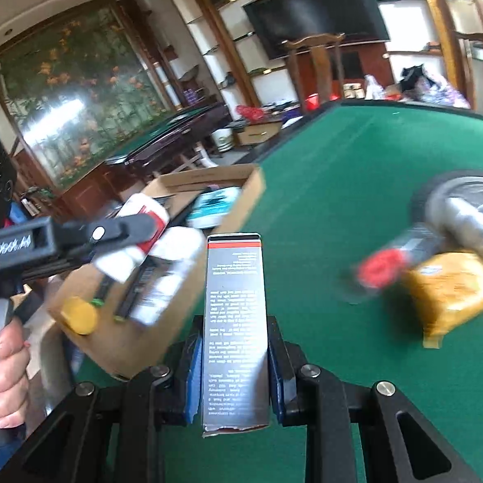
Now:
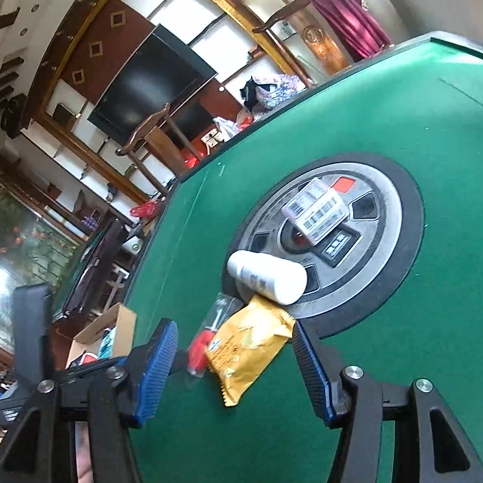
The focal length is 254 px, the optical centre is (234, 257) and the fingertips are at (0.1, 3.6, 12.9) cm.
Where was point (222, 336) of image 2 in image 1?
[443, 266]
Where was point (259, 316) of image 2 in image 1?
[480, 270]
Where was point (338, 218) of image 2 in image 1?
out of view
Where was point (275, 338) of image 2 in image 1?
out of view
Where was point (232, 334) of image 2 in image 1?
[455, 270]
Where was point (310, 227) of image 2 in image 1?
out of view
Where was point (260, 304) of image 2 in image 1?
[477, 260]
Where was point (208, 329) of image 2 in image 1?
[398, 250]
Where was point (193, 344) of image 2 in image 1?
[372, 257]
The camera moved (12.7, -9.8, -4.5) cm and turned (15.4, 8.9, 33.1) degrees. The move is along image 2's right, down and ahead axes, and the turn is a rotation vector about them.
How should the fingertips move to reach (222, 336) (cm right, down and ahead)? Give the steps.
In image 1: (443, 266)
Lens distortion: too large to triangulate
Depth by eye ≈ 21.3 cm
Right of the camera ≈ -1.1 cm
Down from the camera ≈ 6.8 cm
Offset = (right, down, depth) - fingertips = (-1.1, 6.8, 21.3) - (0.1, 3.6, 12.9) = (-1.2, 3.2, 8.4) cm
Is that point where the fingertips would close? no
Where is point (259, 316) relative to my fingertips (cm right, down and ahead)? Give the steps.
In image 1: (480, 270)
Lens distortion: too large to triangulate
Depth by eye ≈ 20.3 cm
Right of the camera = (x - centre x) · depth / focal length = (259 - 234) · 20.3 / 254 = 2.0 cm
Down from the camera = (y - centre y) · depth / focal length = (316 - 257) · 20.3 / 254 = 4.7 cm
Offset = (right, down, depth) - fingertips = (2.0, 4.7, 20.3) - (0.1, 3.6, 12.9) = (1.9, 1.1, 7.4) cm
Is that point where the fingertips would close? no
